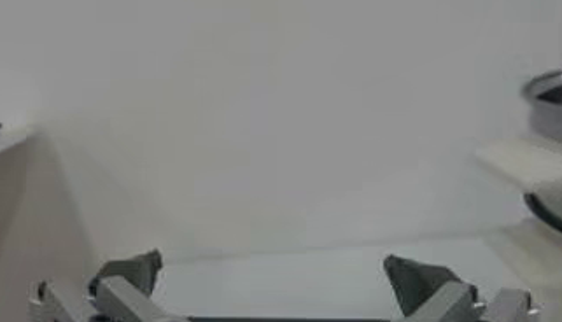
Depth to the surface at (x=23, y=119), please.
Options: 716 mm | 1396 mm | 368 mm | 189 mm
716 mm
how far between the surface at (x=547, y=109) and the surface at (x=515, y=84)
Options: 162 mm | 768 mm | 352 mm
352 mm
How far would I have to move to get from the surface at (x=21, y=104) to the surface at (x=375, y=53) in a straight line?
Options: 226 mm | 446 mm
446 mm
